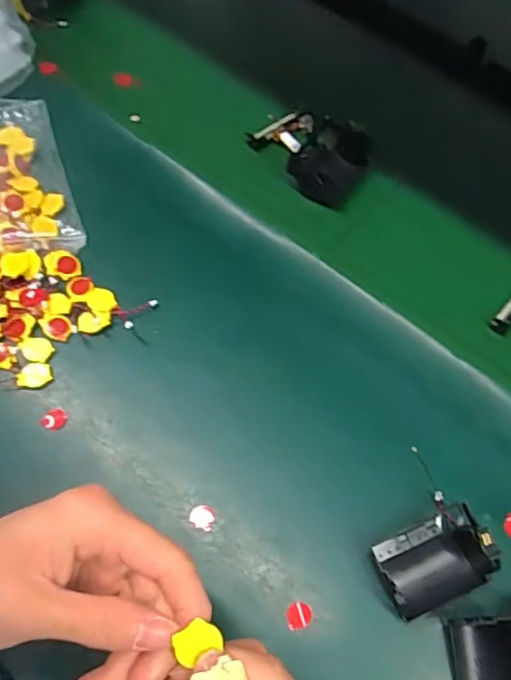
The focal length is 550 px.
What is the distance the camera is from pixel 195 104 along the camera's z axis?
0.585 metres

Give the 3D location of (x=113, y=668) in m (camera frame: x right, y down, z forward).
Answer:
(-0.063, 0.152, 0.238)

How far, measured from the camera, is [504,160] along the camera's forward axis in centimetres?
57.0

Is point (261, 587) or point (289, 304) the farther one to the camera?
point (289, 304)

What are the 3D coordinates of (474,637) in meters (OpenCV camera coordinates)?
(0.139, 0.190, 0.307)

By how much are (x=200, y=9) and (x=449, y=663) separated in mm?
818

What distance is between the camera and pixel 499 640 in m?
0.302

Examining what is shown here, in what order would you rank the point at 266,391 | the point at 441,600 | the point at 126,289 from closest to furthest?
the point at 441,600 < the point at 266,391 < the point at 126,289

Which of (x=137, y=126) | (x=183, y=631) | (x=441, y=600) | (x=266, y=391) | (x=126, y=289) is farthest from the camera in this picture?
(x=137, y=126)

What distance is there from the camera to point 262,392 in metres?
0.425

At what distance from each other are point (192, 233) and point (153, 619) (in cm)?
32.3

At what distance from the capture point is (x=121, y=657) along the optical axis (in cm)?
24.2

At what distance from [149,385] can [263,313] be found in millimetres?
105

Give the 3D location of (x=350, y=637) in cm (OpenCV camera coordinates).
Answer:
(6.2, 19.3, 32.1)

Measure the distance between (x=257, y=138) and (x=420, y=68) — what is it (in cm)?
21.7

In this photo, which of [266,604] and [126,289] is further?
[126,289]

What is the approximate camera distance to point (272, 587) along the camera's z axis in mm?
343

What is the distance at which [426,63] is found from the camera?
24.46 inches

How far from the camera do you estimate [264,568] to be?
13.77 inches

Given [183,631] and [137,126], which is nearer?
[183,631]

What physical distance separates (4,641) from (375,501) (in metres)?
0.238

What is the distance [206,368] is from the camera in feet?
1.434

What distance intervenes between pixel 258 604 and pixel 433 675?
0.120 metres
